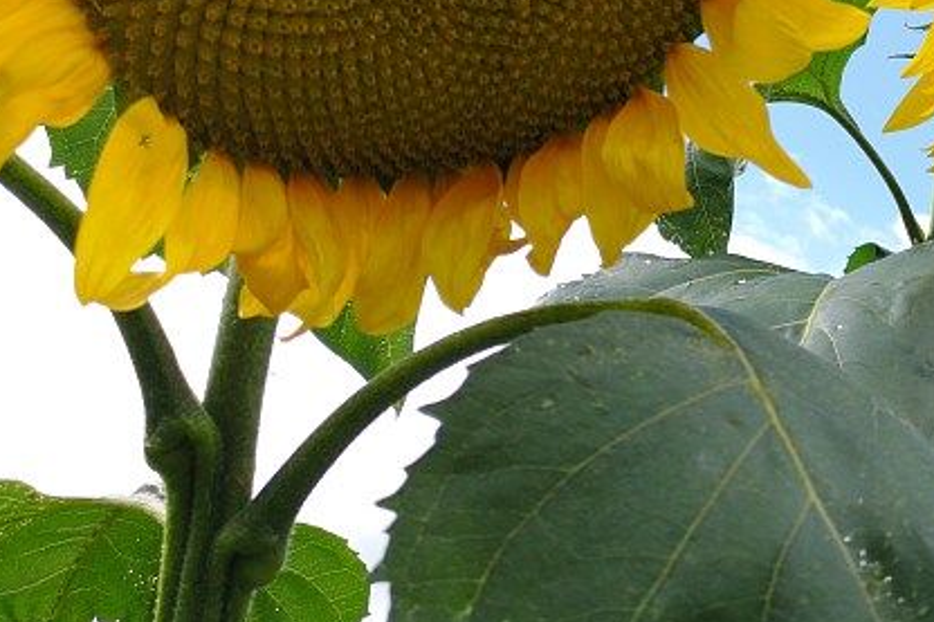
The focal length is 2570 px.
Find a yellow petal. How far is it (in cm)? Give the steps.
Pixel: (129, 198)
Edges: (88, 302), (160, 111)
Span in the image = √((160 - 88)² + (302 - 111)²) = 204 px
Actual span ≈ 5.6 cm
Distance = focal length · actual span / span in the image = 2570 · 5.6 / 204 = 70.5 cm
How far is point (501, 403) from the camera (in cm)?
62.5
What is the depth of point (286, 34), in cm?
70.6
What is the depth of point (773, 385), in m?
0.63
